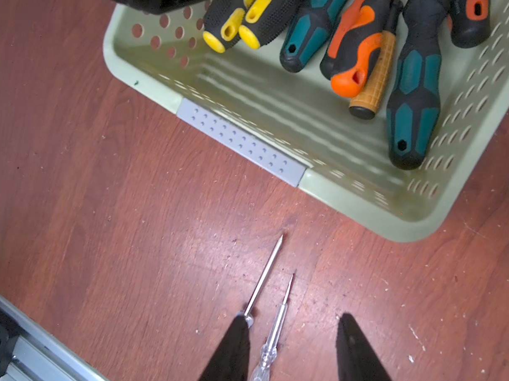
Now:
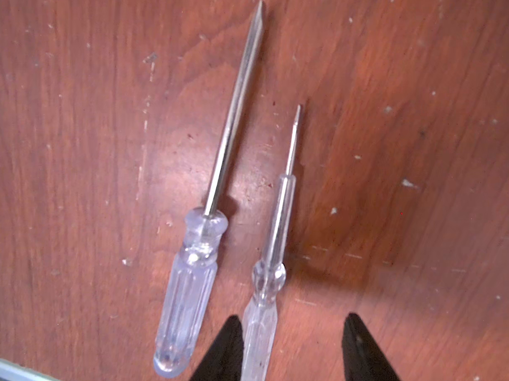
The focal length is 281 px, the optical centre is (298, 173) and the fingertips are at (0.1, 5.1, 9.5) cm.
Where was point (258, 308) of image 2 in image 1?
[260, 370]
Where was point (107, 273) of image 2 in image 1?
[186, 336]
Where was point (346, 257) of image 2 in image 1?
[307, 351]
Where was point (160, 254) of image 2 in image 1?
[216, 330]
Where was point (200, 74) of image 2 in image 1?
[254, 250]
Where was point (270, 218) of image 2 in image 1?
[273, 322]
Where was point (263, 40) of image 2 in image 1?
[282, 243]
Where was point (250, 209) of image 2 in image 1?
[264, 315]
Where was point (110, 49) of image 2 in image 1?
[219, 232]
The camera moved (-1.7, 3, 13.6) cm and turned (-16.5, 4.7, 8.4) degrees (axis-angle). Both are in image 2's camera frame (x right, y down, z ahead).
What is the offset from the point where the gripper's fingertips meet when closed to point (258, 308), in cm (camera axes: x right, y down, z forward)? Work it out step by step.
Same point in image 1: (260, 370)
Lens distortion: small, but non-square pixels can throw off triangulation
Depth ≈ 11.6 cm
Right of the camera ≈ -1.6 cm
Down from the camera ≈ 5.2 cm
Offset = (right, down, depth) − fingertips = (-1.6, 5.2, 11.6) − (0.1, 5.1, 9.5) = (-1.7, 0.1, 2.1) cm
Is that point where the fingertips would close? no
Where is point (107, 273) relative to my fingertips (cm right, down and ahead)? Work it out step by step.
Same point in image 1: (186, 336)
Lens distortion: small
Corrected for the turn = (186, 336) rotated by (16.5, -4.7, -8.4) degrees = (191, 259)
Parallax in x = 191 − 107 = 84 px
Pixels from centre = 191 − 298 = -107 px
Depth = (focal length × move right − pixels from centre × move ahead) / parallax = (281 × (-1.7) − (-107) × 13.6) / 84 = (-477.7 − (-1455.2)) / 84 = 977.5 / 84 = 11.6 cm
Right of the camera ≈ -7.8 cm
Down from the camera ≈ 3.9 cm
Offset = (right, down, depth) − fingertips = (-7.8, 3.9, 11.6) − (0.1, 5.1, 9.5) = (-7.9, -1.2, 2.1) cm
Is that point where the fingertips would close? no
